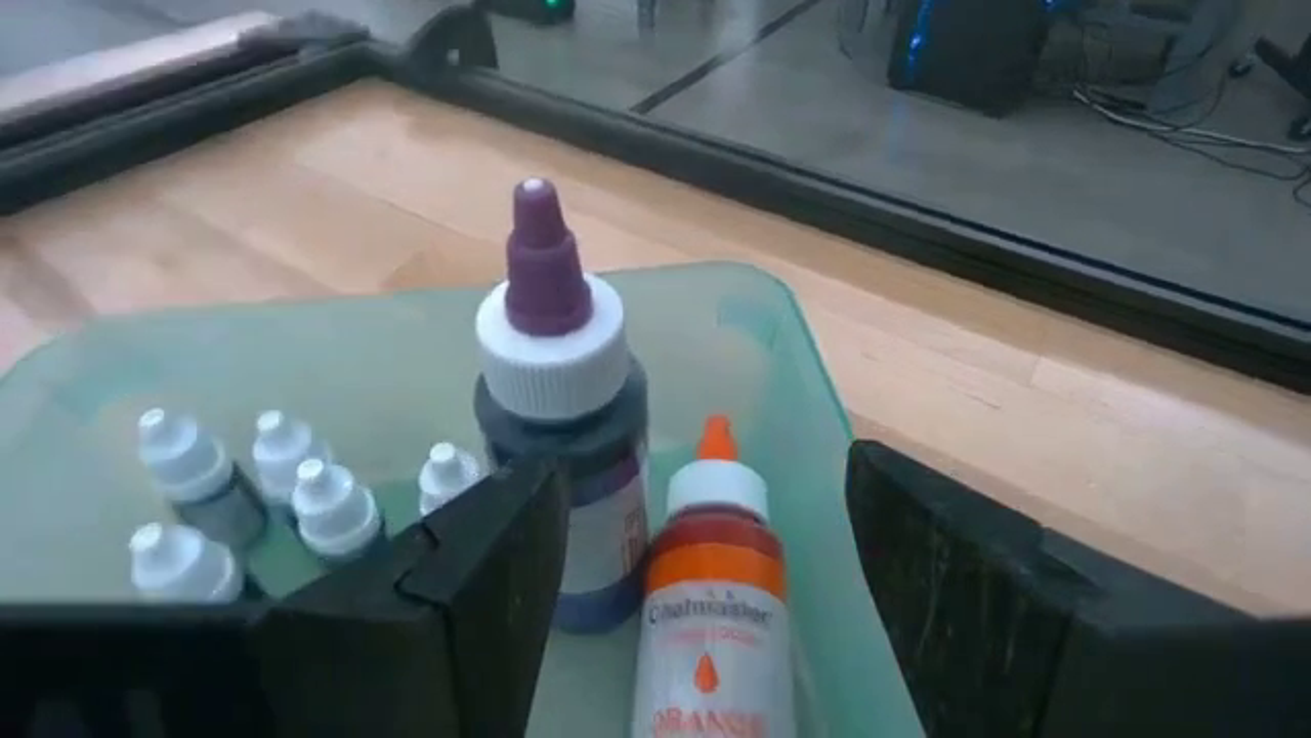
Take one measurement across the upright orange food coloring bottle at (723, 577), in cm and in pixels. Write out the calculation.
Actual span ≈ 3.2 cm
Edge pixels: (646, 577), (785, 577)
Span in the image = 785 − 646 = 139 px
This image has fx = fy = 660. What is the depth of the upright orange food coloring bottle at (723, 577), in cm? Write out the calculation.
Distance from the camera = focal length × actual span / span in the image = 660 × 3.2 / 139 = 15.2 cm
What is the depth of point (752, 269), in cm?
17.4
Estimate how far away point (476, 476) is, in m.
0.16
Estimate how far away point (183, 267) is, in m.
0.29
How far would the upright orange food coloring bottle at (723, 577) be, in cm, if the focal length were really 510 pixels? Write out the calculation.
Distance from the camera = focal length × actual span / span in the image = 510 × 3.2 / 139 = 11.7 cm
